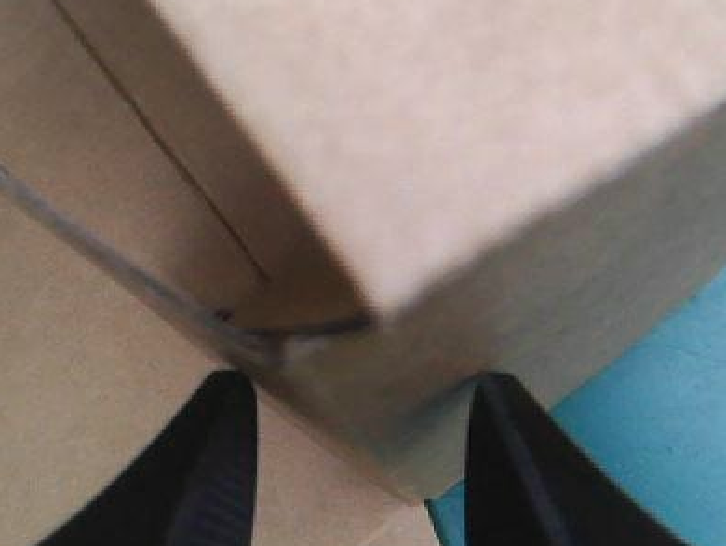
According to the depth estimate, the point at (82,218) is 0.29 m from the camera.
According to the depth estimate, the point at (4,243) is 0.30 m from the camera.
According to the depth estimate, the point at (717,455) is 0.24 m from the camera.
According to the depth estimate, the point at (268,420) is 0.27 m from the camera.
